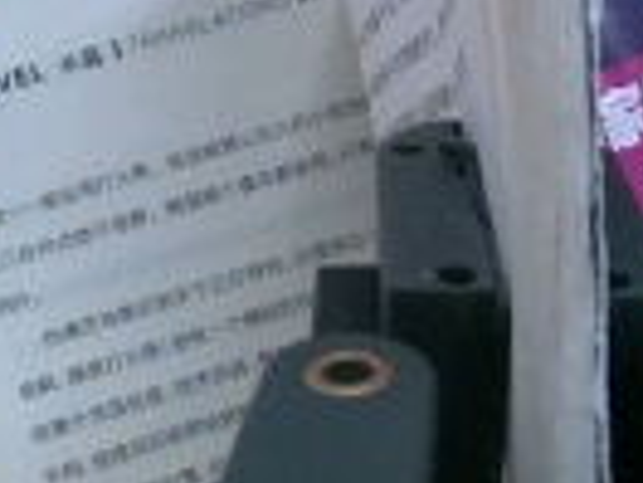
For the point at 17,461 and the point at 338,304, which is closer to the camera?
the point at 338,304

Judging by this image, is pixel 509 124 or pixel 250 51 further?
pixel 250 51

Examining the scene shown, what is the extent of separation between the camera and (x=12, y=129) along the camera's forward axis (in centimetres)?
15.6

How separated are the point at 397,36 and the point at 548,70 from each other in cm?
6.1

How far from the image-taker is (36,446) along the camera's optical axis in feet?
0.54

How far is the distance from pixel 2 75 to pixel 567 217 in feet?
0.34

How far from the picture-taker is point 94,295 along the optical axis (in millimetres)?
160

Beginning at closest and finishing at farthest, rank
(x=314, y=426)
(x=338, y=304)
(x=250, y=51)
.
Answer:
(x=314, y=426) < (x=338, y=304) < (x=250, y=51)

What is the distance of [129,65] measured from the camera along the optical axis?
0.16m

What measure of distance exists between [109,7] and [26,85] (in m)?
0.02

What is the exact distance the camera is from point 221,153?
0.522 feet

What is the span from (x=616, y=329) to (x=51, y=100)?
102mm

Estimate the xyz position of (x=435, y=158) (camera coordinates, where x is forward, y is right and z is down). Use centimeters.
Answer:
(10.8, 1.2, -0.9)

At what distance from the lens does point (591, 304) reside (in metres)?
0.07

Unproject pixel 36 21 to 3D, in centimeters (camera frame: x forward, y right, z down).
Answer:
(15.6, -4.1, -3.2)

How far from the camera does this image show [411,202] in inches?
3.85

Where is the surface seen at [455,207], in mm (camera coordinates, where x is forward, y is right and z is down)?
(97, 12, -3)

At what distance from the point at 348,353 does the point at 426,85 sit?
58 millimetres

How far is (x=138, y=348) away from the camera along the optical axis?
16.2cm

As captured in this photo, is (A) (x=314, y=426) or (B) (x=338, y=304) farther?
(B) (x=338, y=304)

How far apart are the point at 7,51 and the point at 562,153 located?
0.10 meters

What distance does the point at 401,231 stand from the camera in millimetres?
92

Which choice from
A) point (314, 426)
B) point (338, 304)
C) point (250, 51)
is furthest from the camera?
point (250, 51)
